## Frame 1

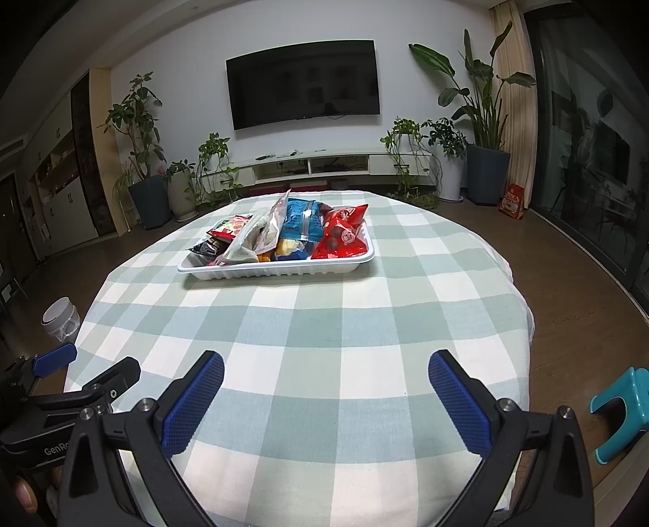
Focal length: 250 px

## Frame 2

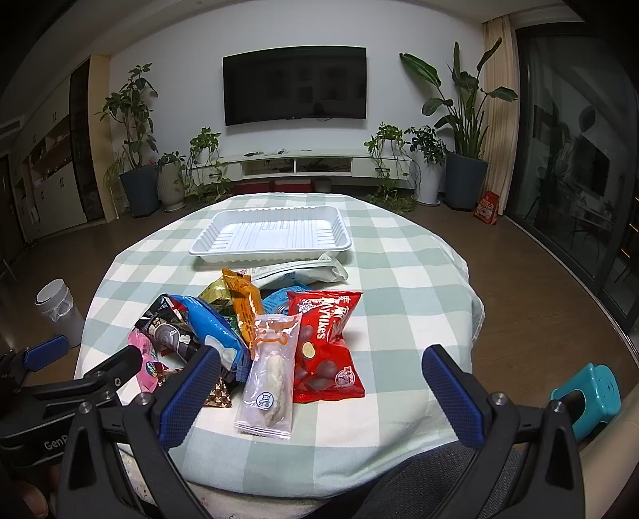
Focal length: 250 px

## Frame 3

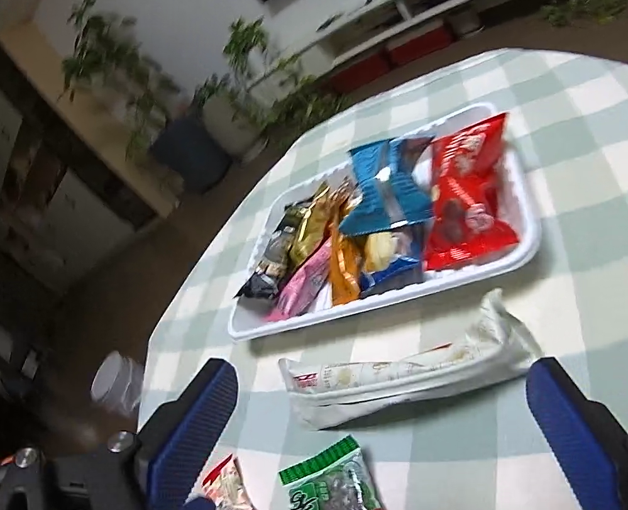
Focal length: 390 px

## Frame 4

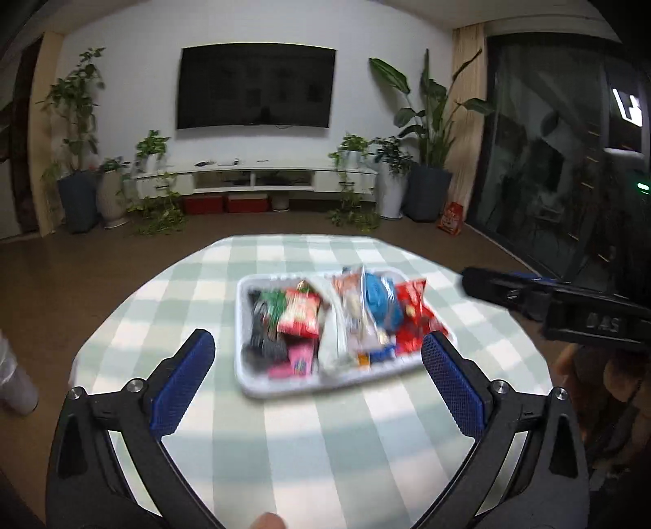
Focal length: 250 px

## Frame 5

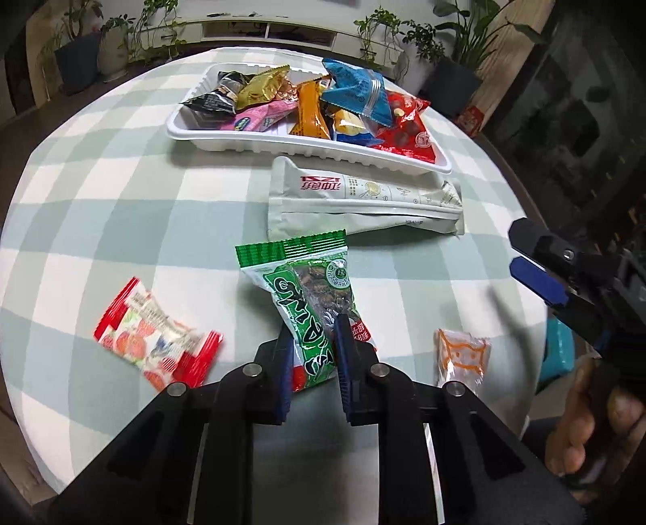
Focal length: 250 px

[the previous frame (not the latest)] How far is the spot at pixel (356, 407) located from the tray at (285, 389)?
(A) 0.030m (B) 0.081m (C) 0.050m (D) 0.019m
B

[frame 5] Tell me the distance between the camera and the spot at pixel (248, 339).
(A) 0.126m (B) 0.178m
A

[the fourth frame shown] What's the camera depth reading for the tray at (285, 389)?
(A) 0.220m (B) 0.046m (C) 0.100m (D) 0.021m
A

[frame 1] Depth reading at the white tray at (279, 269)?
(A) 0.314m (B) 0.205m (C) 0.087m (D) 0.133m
A

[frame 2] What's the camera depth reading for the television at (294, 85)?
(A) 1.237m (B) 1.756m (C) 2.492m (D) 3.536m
B

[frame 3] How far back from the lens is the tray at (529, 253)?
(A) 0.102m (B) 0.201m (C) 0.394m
B

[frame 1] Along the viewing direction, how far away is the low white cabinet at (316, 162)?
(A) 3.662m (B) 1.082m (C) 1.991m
C

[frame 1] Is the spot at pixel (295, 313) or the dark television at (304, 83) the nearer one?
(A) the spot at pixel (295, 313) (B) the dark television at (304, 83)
A

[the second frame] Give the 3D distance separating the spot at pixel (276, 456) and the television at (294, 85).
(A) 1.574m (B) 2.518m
B

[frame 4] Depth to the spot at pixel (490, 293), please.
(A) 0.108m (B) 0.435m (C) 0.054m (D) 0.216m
A

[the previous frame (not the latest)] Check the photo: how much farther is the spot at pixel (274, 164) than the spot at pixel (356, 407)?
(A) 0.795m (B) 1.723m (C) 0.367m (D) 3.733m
B

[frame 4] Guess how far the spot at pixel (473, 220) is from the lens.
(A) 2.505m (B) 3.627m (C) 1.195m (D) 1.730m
A

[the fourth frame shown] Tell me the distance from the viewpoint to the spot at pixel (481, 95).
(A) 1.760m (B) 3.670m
A

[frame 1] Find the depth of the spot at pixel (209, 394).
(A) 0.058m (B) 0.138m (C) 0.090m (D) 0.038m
C

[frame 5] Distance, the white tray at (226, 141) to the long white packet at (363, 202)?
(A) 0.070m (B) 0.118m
B

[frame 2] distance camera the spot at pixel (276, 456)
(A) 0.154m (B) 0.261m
A

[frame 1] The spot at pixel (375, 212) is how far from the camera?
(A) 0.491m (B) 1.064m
A

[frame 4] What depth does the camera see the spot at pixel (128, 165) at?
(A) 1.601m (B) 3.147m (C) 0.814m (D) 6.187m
A

